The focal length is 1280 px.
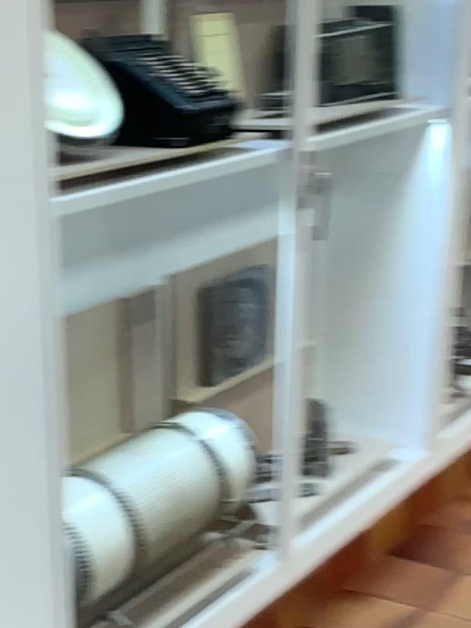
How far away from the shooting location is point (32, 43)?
1.95 meters

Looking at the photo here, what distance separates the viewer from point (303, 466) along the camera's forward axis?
3643 millimetres

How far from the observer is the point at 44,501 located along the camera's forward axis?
2109 millimetres

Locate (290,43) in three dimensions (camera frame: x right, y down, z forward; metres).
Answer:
(0.13, -0.65, 3.23)

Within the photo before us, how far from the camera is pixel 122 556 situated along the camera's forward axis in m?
2.59

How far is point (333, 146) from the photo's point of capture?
3.50m

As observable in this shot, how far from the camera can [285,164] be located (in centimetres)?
330

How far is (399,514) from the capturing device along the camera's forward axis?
12.1 ft

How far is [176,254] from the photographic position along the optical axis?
119 inches

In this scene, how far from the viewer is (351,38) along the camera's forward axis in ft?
11.1
